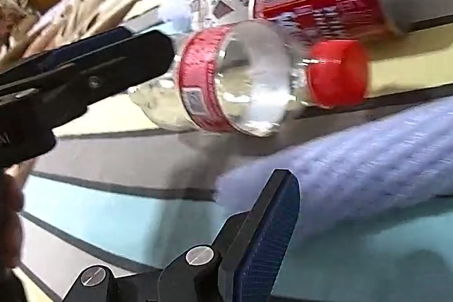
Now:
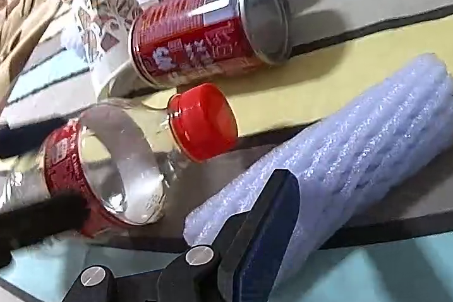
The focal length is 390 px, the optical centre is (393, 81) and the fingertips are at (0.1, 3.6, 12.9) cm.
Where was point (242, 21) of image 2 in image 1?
out of view
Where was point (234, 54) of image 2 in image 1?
[364, 21]
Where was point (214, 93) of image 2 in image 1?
[353, 46]
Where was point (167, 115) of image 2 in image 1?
[305, 59]
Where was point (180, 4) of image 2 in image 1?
out of view
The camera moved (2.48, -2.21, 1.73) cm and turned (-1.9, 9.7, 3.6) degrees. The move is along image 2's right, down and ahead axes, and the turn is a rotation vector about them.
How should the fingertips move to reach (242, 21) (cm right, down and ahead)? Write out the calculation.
In image 1: out of view, so can't triangulate
Depth by eye ≈ 16.3 cm
Right of the camera ≈ -6.7 cm
Down from the camera ≈ -2.7 cm
From the fingertips = (right, down, depth) - fingertips = (-6.7, -2.7, 16.3) - (0.1, 3.6, 12.9) = (-6.8, -6.3, 3.4) cm
Would closing now pinch that exact spot? no
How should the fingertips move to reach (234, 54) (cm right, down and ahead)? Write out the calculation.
In image 1: (364, 21)
Lens distortion: too large to triangulate
Depth by eye ≈ 17.1 cm
Right of the camera ≈ -7.5 cm
Down from the camera ≈ -1.3 cm
From the fingertips = (right, down, depth) - fingertips = (-7.5, -1.3, 17.1) - (0.1, 3.6, 12.9) = (-7.6, -4.9, 4.2) cm
Would closing now pinch that exact spot? no
